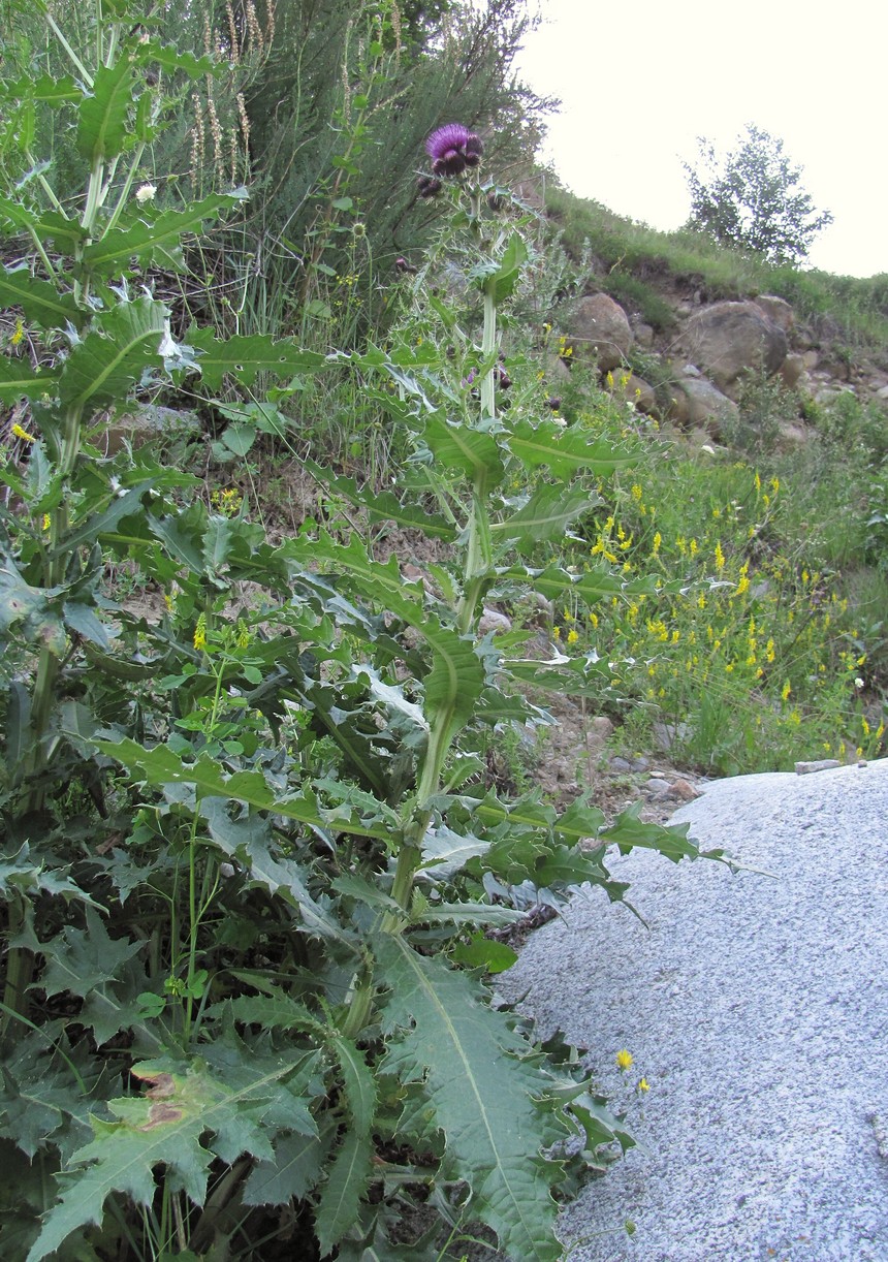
From the viewpoint of this photo, the green stem near (463, 624) is 1.4 metres away.
The segment joining point (610, 999) and the green stem near (463, 624) has a length of 0.5 metres.
In this image, the depth of the spiny leaf near (228, 788) is roughly 1.2 metres.
The distance between the lens and point (827, 1010) is 1.4 metres.
Of point (610, 999) and point (443, 1074), the camera is farther from point (610, 999).
Straight-line distance, point (200, 606) to the spiny leaf near (228, 788): 0.4 metres.
